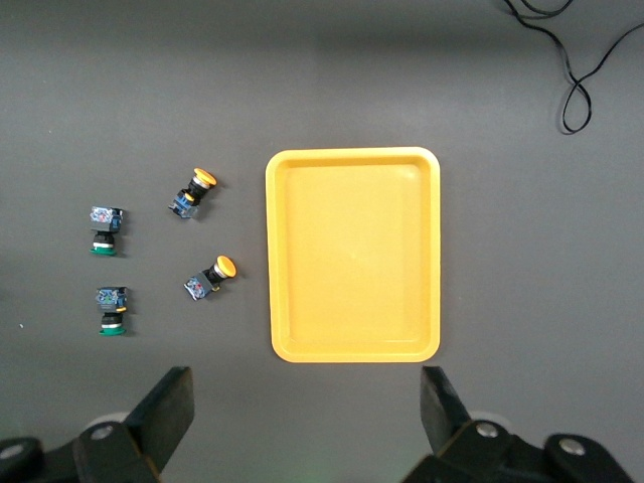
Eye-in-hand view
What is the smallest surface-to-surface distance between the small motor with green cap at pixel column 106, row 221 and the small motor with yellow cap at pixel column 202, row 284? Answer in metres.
0.13
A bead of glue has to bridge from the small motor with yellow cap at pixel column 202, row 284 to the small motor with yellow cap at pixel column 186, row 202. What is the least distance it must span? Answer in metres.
0.08
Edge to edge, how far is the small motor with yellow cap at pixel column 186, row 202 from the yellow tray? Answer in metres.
0.09
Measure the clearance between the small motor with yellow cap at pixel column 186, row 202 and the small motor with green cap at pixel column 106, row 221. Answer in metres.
0.09
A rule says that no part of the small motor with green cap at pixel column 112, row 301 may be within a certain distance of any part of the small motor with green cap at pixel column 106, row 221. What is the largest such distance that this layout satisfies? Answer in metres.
0.05
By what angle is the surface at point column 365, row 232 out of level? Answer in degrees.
0
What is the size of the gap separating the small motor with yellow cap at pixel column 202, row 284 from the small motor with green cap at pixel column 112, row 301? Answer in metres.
0.11
